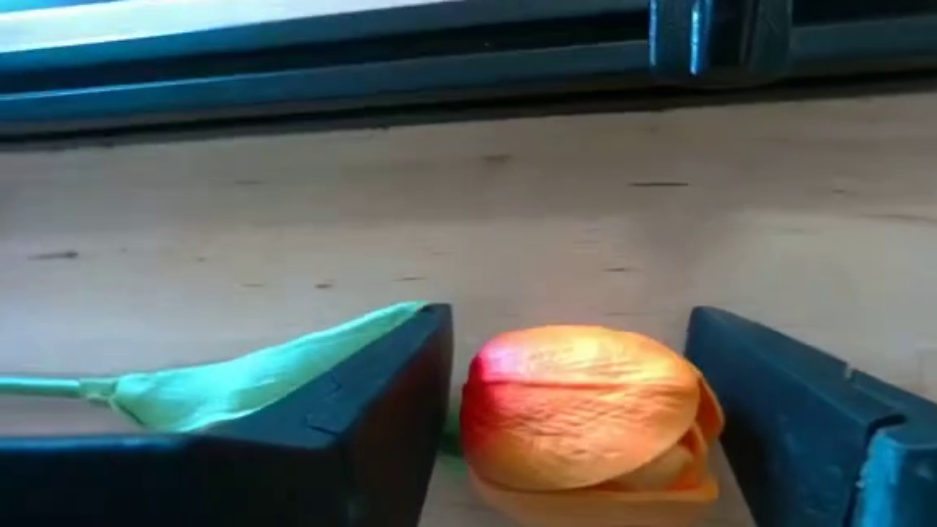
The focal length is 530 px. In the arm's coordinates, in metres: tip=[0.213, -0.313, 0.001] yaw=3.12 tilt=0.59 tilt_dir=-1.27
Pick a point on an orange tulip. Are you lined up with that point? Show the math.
Orange tulip: at (588, 405)
Going straight down, the gripper lands at: (583, 325)
Error right in the picture ≈ 0.002 m
Error up in the picture ≈ -0.014 m
Picture right, in the arm's axes = (cos(yaw), sin(yaw)) = (cos(3.12), sin(3.12)) = (-1.000, 0.022)
Picture up, in the arm's axes = (-sin(yaw), cos(yaw)) = (-0.022, -1.000)
Move = error right × picture right + error up × picture up = 0.002 × (-1.000, 0.022) + (-0.014) × (-0.022, -1.000) = (-0.002, 0.014) m
Goal = tip + move = (0.213, -0.313) + (-0.002, 0.014) = (0.211, -0.299) m
Length of the move = √((-0.002)² + 0.014²) = 0.014 m
Lined up (within 0.02 m)? 0.014 < 0.02, so yes
